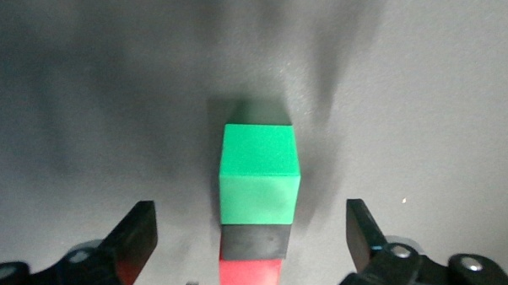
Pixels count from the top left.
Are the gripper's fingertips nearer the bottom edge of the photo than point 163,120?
yes
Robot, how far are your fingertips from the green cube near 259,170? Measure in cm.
4.5
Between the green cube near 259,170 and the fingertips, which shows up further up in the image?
the green cube near 259,170
